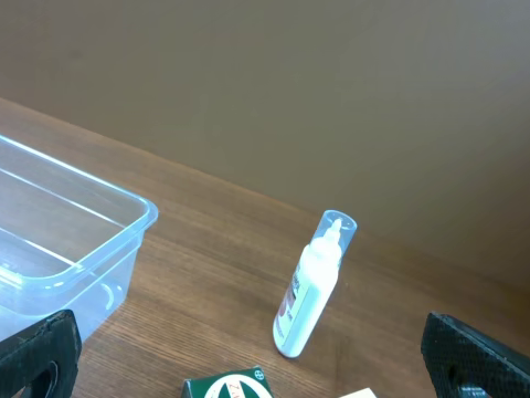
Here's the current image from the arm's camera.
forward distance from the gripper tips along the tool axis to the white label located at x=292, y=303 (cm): 18.0
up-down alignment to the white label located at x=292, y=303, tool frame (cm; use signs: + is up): -14.7
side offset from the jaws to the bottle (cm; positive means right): 4.3
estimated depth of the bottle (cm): 29.5
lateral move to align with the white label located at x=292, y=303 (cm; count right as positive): 2.7
